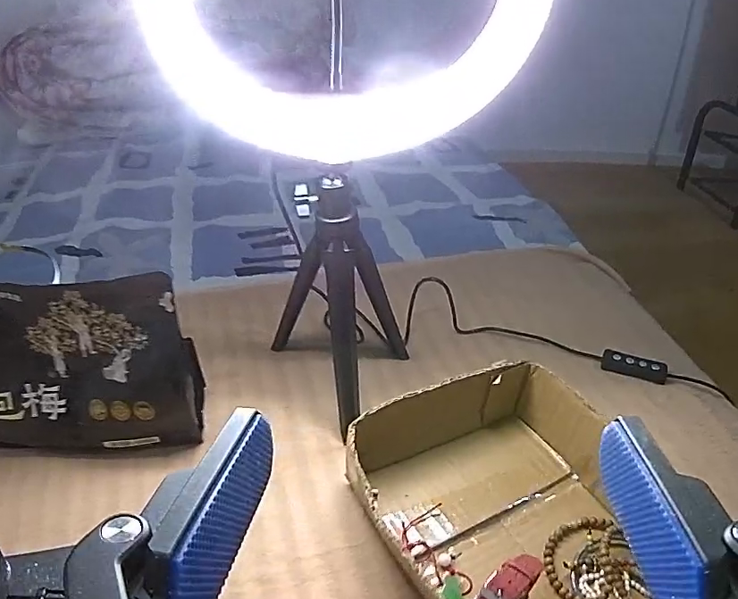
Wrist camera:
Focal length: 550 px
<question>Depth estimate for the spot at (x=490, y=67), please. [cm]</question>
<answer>The spot at (x=490, y=67) has a depth from the camera of 31.8 cm.</answer>
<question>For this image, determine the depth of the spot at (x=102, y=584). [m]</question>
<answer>The spot at (x=102, y=584) appears at a camera distance of 0.068 m.</answer>
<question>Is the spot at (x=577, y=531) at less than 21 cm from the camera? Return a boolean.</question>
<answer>false</answer>
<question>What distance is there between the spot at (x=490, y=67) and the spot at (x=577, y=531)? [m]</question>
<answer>Measured in 3D, the distance from the spot at (x=490, y=67) to the spot at (x=577, y=531) is 0.326 m.</answer>
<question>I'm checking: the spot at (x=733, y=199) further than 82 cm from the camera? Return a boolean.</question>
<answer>true</answer>
